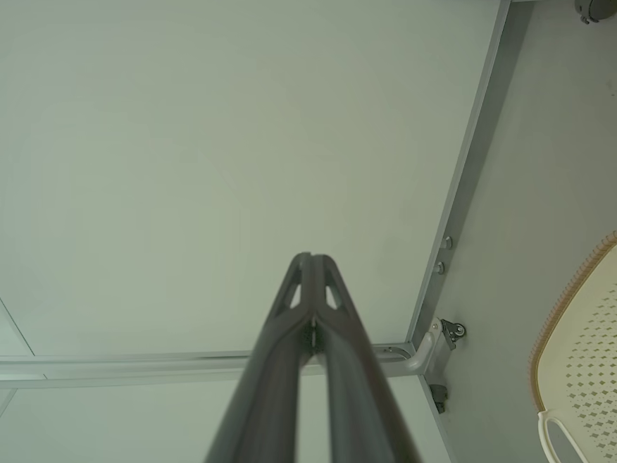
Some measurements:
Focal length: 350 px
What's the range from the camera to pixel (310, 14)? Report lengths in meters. ~0.617 m.
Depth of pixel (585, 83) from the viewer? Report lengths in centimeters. ~54.1 cm.
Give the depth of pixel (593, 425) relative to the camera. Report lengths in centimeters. ~42.2 cm.
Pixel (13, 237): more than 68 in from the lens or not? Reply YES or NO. NO.
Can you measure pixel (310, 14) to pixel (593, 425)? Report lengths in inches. ~29.4 in.
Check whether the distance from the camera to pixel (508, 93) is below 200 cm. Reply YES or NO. YES.
